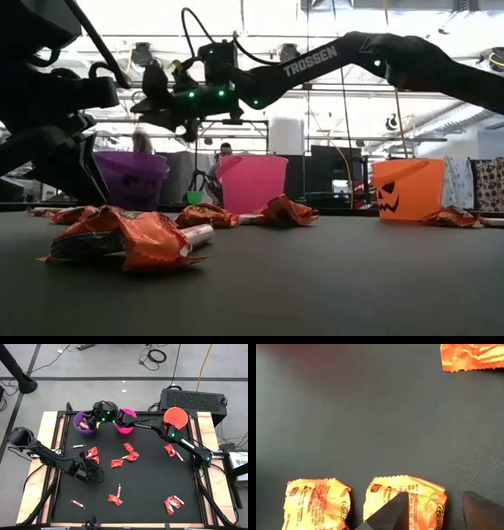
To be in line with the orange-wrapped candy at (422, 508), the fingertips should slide 0.5 cm to the left.
